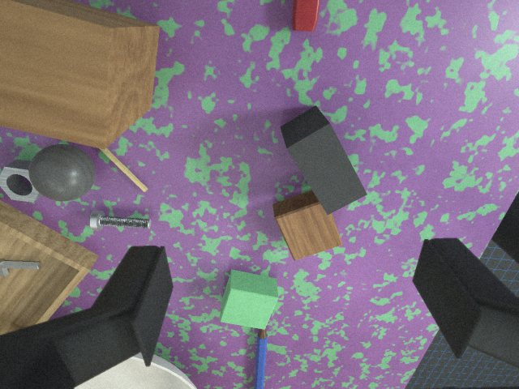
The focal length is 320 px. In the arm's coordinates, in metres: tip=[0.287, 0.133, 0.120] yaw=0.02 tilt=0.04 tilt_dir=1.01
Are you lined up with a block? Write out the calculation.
Block: pixel (322, 160)
Going straight down, the gripper lands at: (268, 130)
Offset right in the image ~ 0.030 m
Offset up in the image ~ -0.006 m
Image right, in the arm's axes = (cos(yaw), sin(yaw)) = (cos(0.02), sin(0.02)) = (1.000, 0.020)
Image up, in the arm's axes = (-sin(yaw), cos(yaw)) = (-0.020, 1.000)
Move = offset right * image right + offset up * image up = 0.030 * (1.000, 0.020) + (-0.006) * (-0.020, 1.000) = (0.030, -0.005) m
Target = tip + move = (0.287, 0.133) + (0.030, -0.005) = (0.317, 0.128) m
Distance to move = sqrt(0.030**2 + (-0.005)**2) = 0.030 m
Lined up (within 0.02 m)? 0.030 >= 0.02, so no
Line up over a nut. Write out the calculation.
Nut: pixel (16, 183)
Going straight down, the gripper lands at: (268, 130)
Offset right in the image ~ -0.181 m
Offset up in the image ~ -0.032 m
Image right, in the arm's axes = (cos(yaw), sin(yaw)) = (cos(0.02), sin(0.02)) = (1.000, 0.020)
Image up, in the arm's axes = (-sin(yaw), cos(yaw)) = (-0.020, 1.000)
Move = offset right * image right + offset up * image up = -0.181 * (1.000, 0.020) + (-0.032) * (-0.020, 1.000) = (-0.180, -0.036) m
Target = tip + move = (0.287, 0.133) + (-0.180, -0.036) = (0.107, 0.097) m
Distance to move = sqrt((-0.180)**2 + (-0.036)**2) = 0.184 m
Lined up before moving (within 0.02 m)? 0.184 >= 0.02, so no
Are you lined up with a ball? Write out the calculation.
Ball: pixel (62, 173)
Going straight down, the gripper lands at: (268, 130)
Offset right in the image ~ -0.128 m
Offset up in the image ~ -0.012 m
Image right, in the arm's axes = (cos(yaw), sin(yaw)) = (cos(0.02), sin(0.02)) = (1.000, 0.020)
Image up, in the arm's axes = (-sin(yaw), cos(yaw)) = (-0.020, 1.000)
Move = offset right * image right + offset up * image up = -0.128 * (1.000, 0.020) + (-0.012) * (-0.020, 1.000) = (-0.128, -0.015) m
Target = tip + move = (0.287, 0.133) + (-0.128, -0.015) = (0.159, 0.118) m
Distance to move = sqrt((-0.128)**2 + (-0.015)**2) = 0.129 m
Lined up (within 0.02 m)? 0.129 >= 0.02, so no
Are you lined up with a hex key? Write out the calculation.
Hex key: pixel (17, 265)
Going straight down, the gripper lands at: (268, 130)
Offset right in the image ~ -0.205 m
Offset up in the image ~ -0.104 m
Image right, in the arm's axes = (cos(yaw), sin(yaw)) = (cos(0.02), sin(0.02)) = (1.000, 0.020)
Image up, in the arm's axes = (-sin(yaw), cos(yaw)) = (-0.020, 1.000)
Move = offset right * image right + offset up * image up = -0.205 * (1.000, 0.020) + (-0.104) * (-0.020, 1.000) = (-0.203, -0.108) m
Target = tip + move = (0.287, 0.133) + (-0.203, -0.108) = (0.084, 0.025) m
Distance to move = sqrt((-0.203)**2 + (-0.108)**2) = 0.230 m
Lined up (within 0.02 m)? 0.230 >= 0.02, so no
